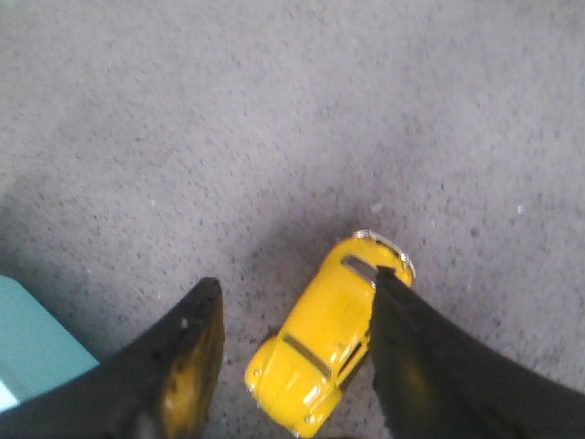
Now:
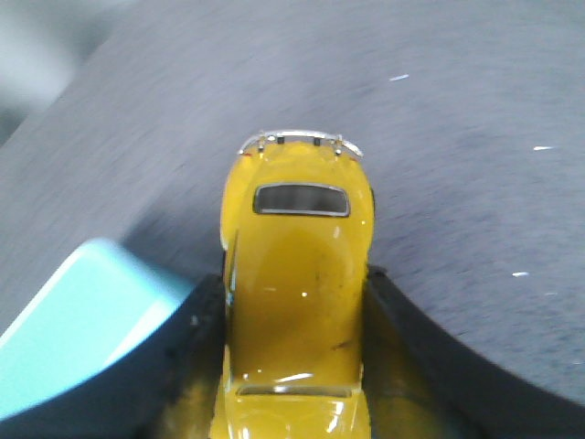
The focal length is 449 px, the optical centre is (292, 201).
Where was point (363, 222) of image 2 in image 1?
moved
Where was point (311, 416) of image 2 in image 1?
out of view
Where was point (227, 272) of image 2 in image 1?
moved
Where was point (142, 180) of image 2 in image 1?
out of view
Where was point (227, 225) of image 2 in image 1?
moved
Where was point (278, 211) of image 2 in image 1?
moved
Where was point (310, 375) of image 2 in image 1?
out of view
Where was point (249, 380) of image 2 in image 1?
out of view
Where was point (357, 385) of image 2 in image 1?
moved
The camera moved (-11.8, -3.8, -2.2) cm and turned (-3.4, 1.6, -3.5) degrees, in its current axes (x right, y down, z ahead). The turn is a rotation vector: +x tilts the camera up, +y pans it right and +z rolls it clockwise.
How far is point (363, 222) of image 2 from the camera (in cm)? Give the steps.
Same point in image 1: it moved, so can't triangulate
Depth by eye ≈ 11.6 cm
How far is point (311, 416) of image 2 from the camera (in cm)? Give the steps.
Same point in image 1: out of view, so can't triangulate
Depth by eye ≈ 10.9 cm
